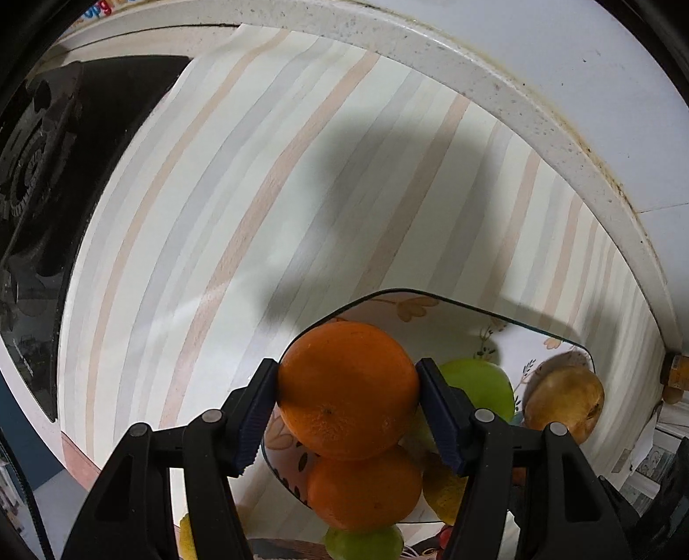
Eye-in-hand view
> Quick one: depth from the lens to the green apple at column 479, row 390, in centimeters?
The camera is 11.4 centimeters from the green apple at column 479, row 390.
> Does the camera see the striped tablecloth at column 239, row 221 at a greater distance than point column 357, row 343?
yep
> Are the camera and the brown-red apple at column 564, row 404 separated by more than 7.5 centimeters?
yep
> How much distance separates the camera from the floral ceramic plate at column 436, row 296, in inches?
Depth: 5.3 inches.
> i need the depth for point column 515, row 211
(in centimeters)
I'd say 17.0 centimeters.
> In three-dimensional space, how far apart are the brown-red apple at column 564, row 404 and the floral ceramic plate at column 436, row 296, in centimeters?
About 11.7 centimeters.
